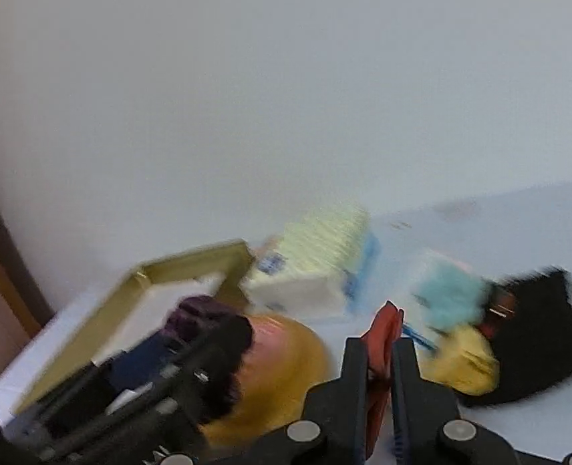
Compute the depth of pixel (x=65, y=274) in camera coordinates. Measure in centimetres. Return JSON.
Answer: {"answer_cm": 87.8}
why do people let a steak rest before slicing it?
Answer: resting helps the meat hold on to its juices so less runs out when you cut it.
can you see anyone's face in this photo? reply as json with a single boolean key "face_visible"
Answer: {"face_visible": false}
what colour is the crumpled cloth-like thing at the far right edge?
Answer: it's black.
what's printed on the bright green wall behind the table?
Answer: the wall isn't green, it's a plain pale grey
